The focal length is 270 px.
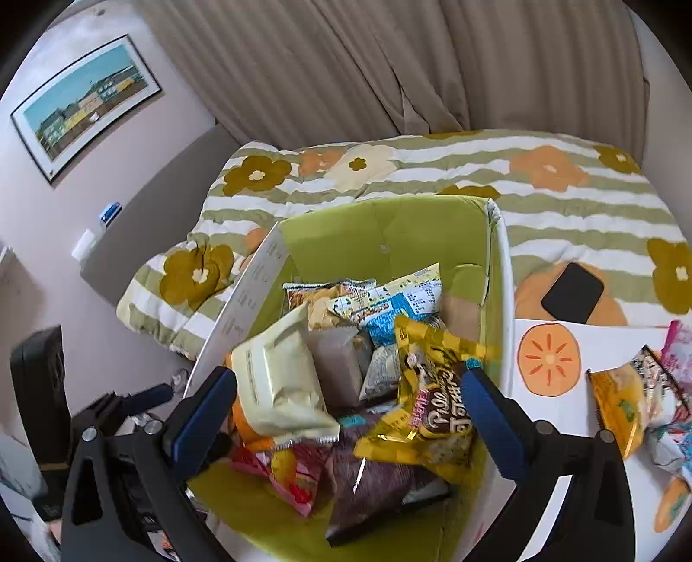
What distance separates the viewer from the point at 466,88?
2.556 ft

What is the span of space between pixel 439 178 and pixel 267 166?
0.72 m

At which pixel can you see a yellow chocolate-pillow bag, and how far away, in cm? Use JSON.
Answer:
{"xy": [433, 415], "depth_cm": 14.6}

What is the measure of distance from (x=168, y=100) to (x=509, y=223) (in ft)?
5.19

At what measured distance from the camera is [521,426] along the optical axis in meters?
0.06

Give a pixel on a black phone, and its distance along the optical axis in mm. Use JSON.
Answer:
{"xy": [573, 291], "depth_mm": 395}

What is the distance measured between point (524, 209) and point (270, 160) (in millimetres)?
1008

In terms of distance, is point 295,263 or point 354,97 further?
point 354,97

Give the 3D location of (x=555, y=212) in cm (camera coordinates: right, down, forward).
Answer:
(53.6, -21.4, 50.4)

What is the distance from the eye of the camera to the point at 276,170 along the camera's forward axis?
100.6cm

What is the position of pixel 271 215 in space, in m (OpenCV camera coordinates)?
(-0.267, -0.284, 0.882)

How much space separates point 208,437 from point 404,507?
0.534ft

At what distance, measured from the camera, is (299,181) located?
3.283ft

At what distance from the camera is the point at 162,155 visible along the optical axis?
0.90m

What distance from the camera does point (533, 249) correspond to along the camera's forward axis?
0.47m

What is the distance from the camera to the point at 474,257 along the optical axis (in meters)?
0.24

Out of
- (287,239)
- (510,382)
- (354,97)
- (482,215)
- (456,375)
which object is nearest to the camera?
(510,382)

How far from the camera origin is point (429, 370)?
0.17m

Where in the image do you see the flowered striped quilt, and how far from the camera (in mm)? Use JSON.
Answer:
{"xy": [433, 173], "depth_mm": 768}

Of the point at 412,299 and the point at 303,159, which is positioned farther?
the point at 303,159

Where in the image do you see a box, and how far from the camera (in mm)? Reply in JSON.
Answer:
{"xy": [389, 233], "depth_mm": 277}
